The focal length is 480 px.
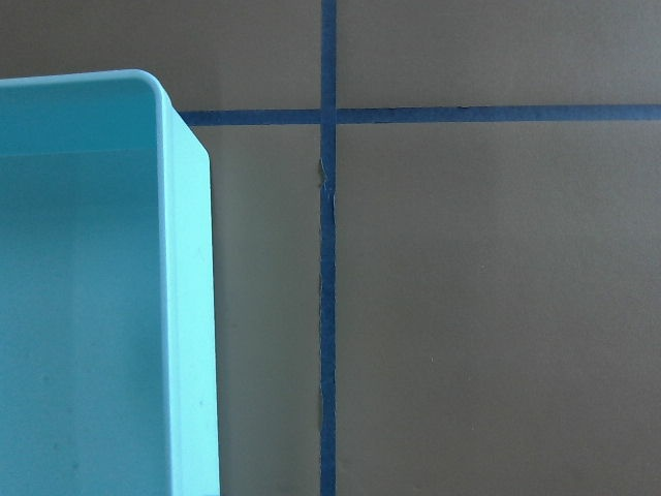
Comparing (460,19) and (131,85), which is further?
(460,19)

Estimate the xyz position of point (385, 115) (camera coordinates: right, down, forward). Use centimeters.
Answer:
(3.6, -8.8, 31.9)

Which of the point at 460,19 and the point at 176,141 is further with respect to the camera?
the point at 460,19

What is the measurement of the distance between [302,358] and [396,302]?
0.237ft

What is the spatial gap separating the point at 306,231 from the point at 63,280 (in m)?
0.167

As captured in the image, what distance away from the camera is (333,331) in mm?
316

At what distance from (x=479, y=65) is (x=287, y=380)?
24.5 centimetres

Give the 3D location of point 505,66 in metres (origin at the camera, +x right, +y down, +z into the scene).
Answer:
(0.115, -0.119, 0.316)

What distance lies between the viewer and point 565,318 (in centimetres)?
31.1

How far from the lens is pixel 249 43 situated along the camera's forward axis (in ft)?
1.061

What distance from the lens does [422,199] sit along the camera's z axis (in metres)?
0.316

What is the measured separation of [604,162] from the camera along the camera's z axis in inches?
12.30

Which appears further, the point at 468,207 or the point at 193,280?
the point at 468,207

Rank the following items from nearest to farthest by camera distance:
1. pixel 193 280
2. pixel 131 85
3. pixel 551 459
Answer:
pixel 131 85 → pixel 193 280 → pixel 551 459

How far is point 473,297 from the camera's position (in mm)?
314

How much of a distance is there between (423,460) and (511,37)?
28.5cm

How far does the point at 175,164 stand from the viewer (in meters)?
0.235

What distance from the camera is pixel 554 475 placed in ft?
1.012

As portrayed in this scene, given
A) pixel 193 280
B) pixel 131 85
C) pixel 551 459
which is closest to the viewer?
pixel 131 85

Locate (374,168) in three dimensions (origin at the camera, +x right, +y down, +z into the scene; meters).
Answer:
(0.028, -0.052, 0.318)

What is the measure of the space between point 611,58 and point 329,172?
0.200 meters

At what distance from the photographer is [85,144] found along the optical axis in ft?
1.010

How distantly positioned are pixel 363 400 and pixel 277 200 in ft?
0.471
